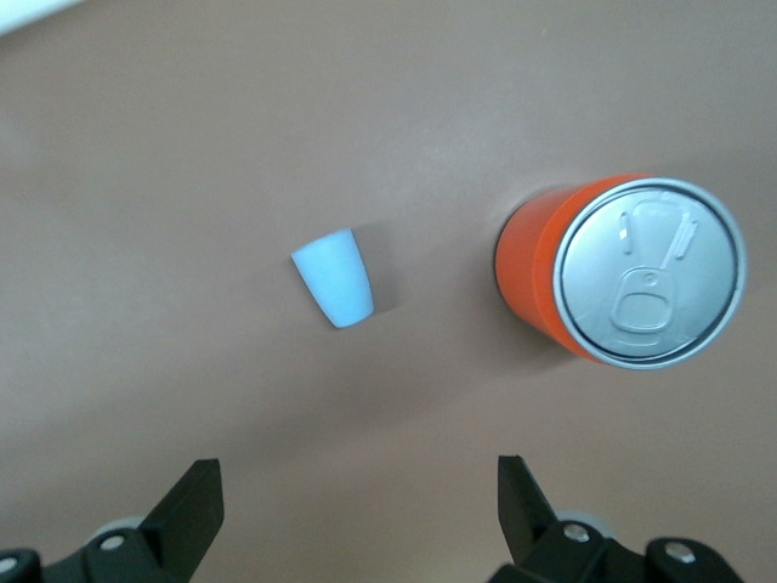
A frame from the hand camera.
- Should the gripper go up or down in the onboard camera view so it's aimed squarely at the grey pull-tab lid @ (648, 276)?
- up
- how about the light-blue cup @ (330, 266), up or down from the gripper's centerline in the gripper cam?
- up
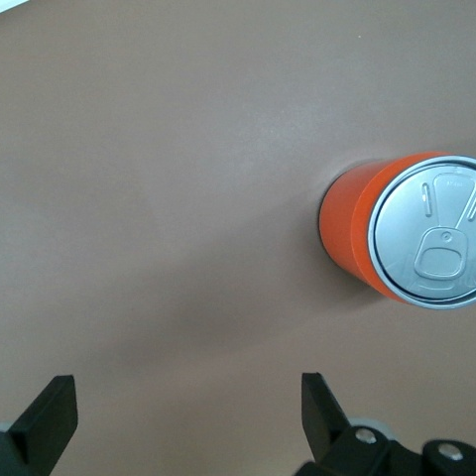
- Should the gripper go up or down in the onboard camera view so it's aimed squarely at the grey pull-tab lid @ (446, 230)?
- up
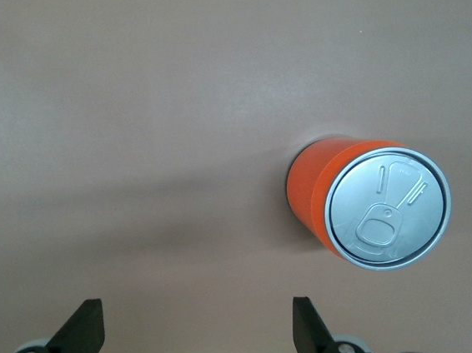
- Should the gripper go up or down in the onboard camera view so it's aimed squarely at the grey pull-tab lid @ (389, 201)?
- up
